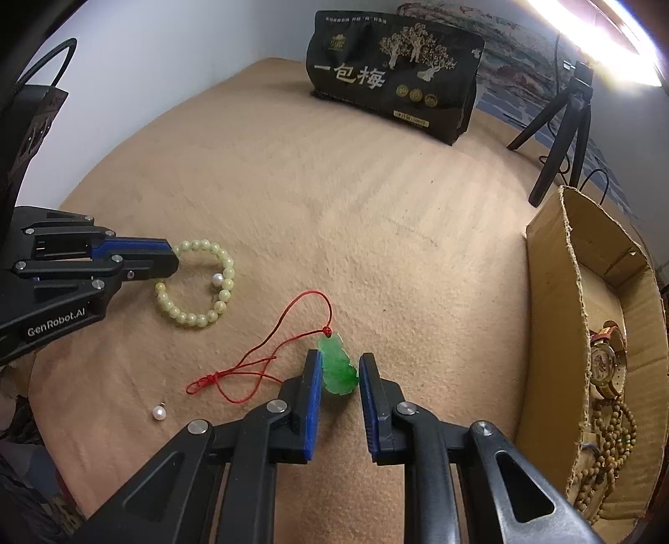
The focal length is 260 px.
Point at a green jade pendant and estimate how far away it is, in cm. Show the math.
Pixel: (338, 368)
Edges: (333, 331), (343, 395)
Span in the image = sqrt((343 - 333)**2 + (395 - 331)**2) = 65 px
Real span ~ 3.5 cm
Distance from the camera = focal length * real span / span in the image = 260 * 3.5 / 65 = 14.0 cm
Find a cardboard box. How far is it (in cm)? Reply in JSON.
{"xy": [556, 293], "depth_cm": 11.4}
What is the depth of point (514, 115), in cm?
41.2
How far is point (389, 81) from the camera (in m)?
0.24
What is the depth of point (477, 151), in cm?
25.4
